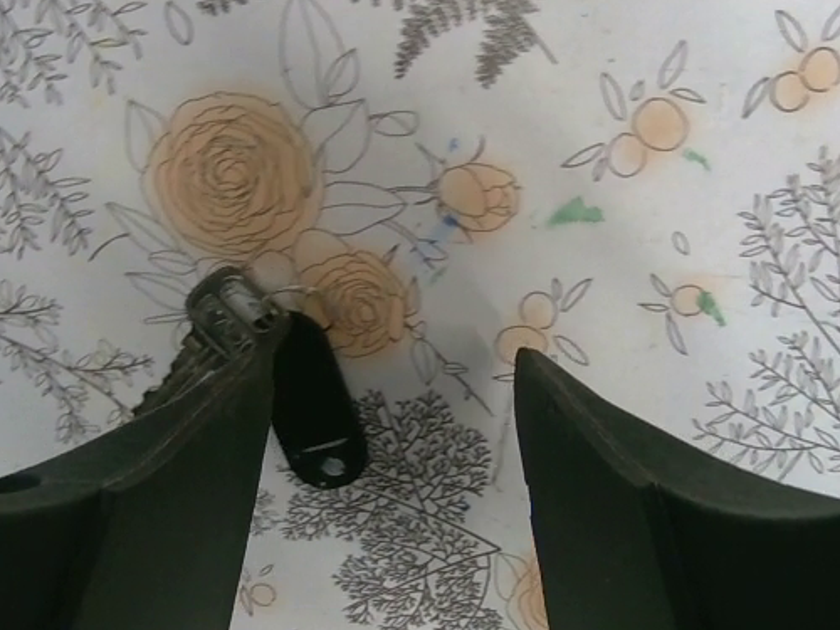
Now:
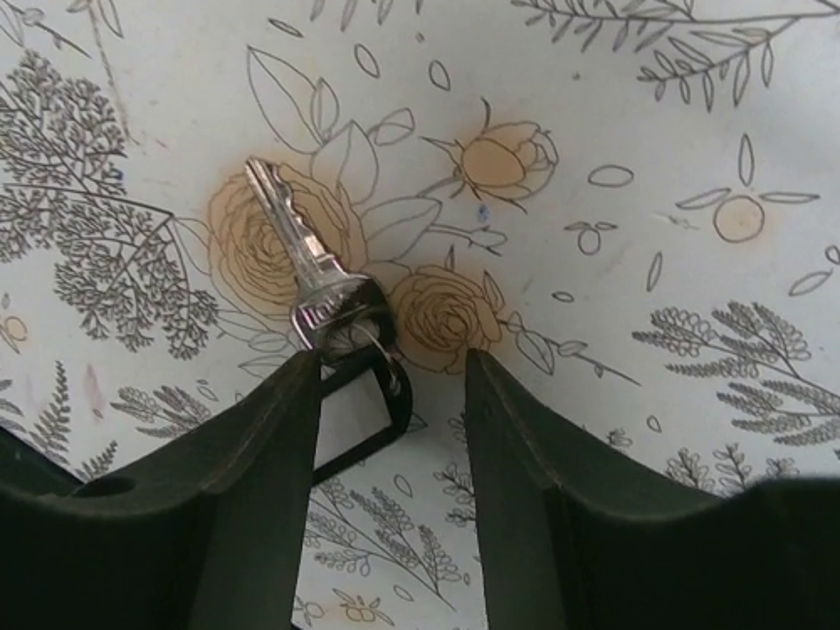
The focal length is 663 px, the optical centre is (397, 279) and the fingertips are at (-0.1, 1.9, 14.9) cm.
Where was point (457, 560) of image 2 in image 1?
out of view
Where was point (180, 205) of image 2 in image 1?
[511, 545]
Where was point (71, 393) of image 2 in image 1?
out of view
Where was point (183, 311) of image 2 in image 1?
[464, 621]
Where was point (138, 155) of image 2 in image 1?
[494, 498]
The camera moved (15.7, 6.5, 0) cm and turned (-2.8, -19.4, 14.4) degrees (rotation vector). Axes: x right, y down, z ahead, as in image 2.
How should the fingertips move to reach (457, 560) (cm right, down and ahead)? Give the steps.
In image 1: out of view, so can't triangulate
Depth ≈ 17.5 cm
Right of the camera = (x − centre x) × depth ÷ focal length = (457 − 397) × 17.5 ÷ 663 = 1.6 cm
Down from the camera = (y − centre y) × depth ÷ focal length = (560 − 279) × 17.5 ÷ 663 = 7.4 cm
From the fingertips = (right, down, depth) − fingertips = (1.6, 7.4, 17.5) − (-0.1, 1.9, 14.9) = (1.7, 5.5, 2.6) cm
Would closing now pinch that exact spot? no
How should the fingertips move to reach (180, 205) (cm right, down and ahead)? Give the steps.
In image 1: (511, 545)
Lens distortion: small
Without the rotation = (511, 545) rotated by (2.8, 19.4, -14.4) degrees = (831, 472)
Shift in x = 831 − 180 = 651 px
Pixels from centre = 831 − 397 = 434 px
Depth = (focal length × move right − pixels from centre × move ahead) ÷ shift = (663 × 15.7 − 434 × 0) ÷ 651 = (10409.1 − 0) ÷ 651 = 10409.1 ÷ 651 = 16.0 cm
Right of the camera = (x − centre x) × depth ÷ focal length = (180 − 397) × 16.0 ÷ 663 = -5.2 cm
Down from the camera = (y − centre y) × depth ÷ focal length = (205 − 279) × 16.0 ÷ 663 = -1.8 cm
From the fingertips = (right, down, depth) − fingertips = (-5.2, -1.8, 16.0) − (-0.1, 1.9, 14.9) = (-5.1, -3.7, 1.1) cm
Would closing now pinch that exact spot? no
